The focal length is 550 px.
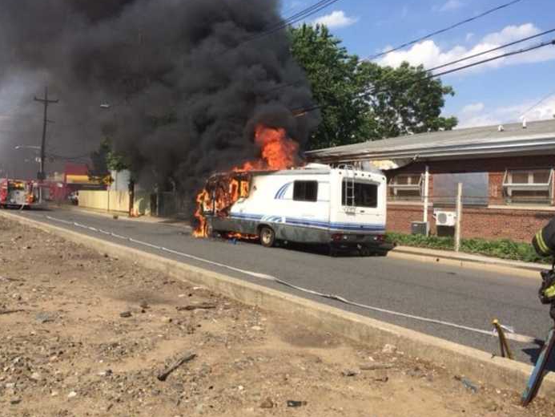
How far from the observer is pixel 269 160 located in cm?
2137

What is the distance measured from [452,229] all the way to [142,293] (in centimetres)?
1268

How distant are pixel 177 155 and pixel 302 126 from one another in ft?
19.1

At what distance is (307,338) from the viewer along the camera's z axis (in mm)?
5448

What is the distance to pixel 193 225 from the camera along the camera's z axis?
71.1ft

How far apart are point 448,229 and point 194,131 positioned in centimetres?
1233

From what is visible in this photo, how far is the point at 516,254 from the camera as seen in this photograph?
14.2 metres

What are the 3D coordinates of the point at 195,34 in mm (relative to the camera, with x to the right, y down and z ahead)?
(-3998, -8525, 27101)

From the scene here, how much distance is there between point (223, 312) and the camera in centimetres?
658

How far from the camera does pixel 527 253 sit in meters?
14.0

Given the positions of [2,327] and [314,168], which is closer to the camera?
[2,327]

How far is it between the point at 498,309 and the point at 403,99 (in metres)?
37.5

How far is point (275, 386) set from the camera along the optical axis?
4035 mm

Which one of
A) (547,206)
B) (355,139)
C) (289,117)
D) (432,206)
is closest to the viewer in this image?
(547,206)

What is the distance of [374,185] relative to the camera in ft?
51.3

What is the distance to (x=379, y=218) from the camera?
621 inches

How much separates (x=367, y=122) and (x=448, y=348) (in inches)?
1302

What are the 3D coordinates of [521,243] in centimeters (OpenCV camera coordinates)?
(649, 93, 1480)

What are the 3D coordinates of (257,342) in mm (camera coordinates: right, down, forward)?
(-189, 1263, 5229)

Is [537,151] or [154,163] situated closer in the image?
[537,151]

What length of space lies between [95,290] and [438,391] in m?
5.45

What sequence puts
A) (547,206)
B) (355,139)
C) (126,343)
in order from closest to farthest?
1. (126,343)
2. (547,206)
3. (355,139)
